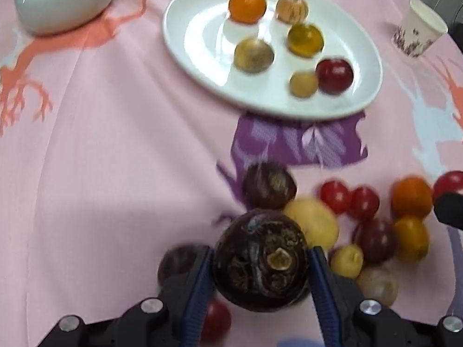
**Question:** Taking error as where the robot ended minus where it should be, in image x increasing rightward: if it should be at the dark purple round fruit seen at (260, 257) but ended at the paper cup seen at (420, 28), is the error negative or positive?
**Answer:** positive

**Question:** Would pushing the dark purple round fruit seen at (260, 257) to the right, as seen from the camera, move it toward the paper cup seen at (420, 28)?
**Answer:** yes

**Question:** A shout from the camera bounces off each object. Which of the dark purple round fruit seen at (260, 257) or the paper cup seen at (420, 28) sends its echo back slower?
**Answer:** the paper cup

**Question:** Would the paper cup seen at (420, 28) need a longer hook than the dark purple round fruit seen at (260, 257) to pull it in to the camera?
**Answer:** yes

